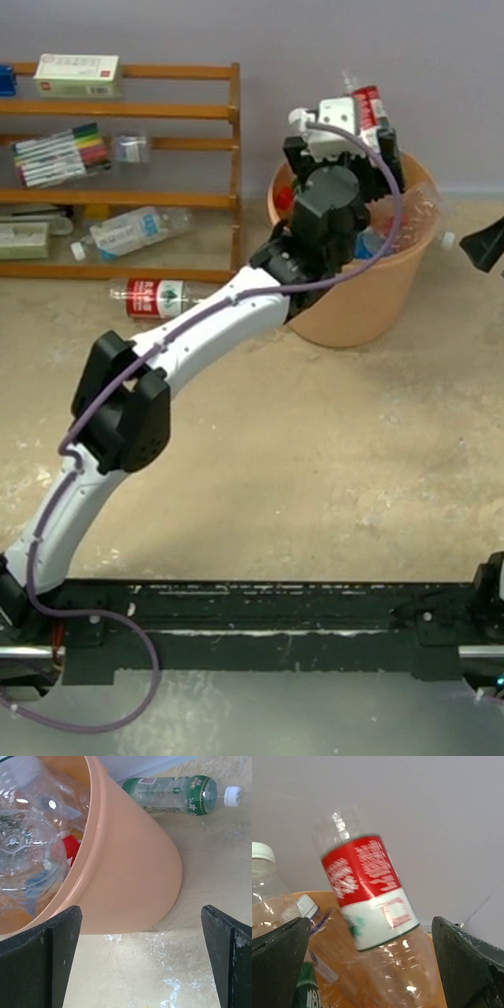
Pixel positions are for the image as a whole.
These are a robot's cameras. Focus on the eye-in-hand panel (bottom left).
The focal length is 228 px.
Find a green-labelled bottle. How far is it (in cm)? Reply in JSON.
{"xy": [179, 793], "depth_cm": 37.2}
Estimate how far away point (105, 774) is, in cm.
22.0
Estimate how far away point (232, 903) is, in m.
0.352
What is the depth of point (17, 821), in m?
0.228
